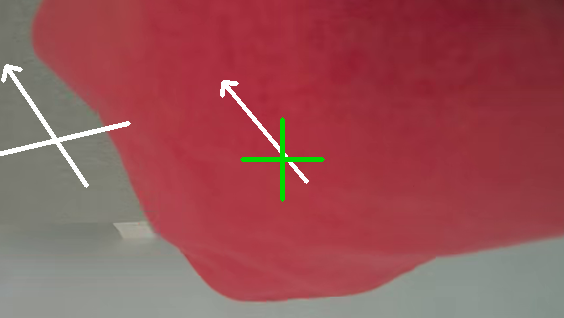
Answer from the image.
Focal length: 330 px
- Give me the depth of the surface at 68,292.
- 518 millimeters
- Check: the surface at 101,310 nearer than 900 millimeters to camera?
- yes
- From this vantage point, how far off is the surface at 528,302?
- 345 millimeters
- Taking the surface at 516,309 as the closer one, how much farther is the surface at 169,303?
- 116 millimeters
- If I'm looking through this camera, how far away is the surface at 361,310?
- 385 millimeters
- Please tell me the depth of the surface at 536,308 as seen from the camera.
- 338 millimeters
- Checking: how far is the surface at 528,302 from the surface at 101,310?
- 570 millimeters
